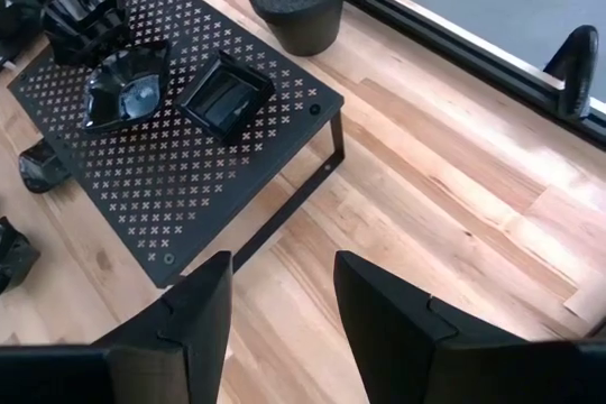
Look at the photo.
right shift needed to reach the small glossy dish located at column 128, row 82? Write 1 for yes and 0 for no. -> 0
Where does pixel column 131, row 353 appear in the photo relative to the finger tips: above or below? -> below
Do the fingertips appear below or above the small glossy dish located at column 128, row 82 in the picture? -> below
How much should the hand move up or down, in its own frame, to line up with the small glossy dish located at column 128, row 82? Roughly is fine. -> up by 4 centimeters
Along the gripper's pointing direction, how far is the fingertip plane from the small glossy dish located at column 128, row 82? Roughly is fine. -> 25 centimeters
